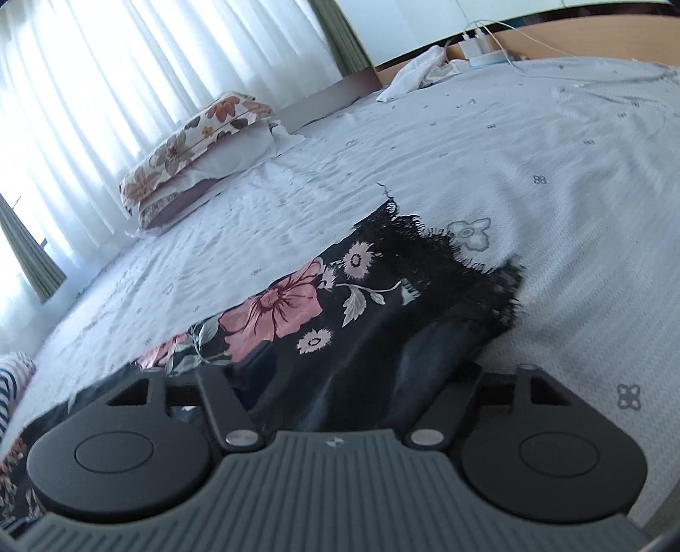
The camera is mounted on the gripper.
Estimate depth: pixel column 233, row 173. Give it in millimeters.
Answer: 1151 mm
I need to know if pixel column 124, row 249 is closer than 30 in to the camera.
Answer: nope
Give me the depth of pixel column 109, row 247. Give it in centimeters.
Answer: 151.0 cm
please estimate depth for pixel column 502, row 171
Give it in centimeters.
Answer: 24.2 cm
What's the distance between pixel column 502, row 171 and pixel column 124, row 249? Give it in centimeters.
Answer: 191.1 cm
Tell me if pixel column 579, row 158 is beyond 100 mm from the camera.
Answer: yep
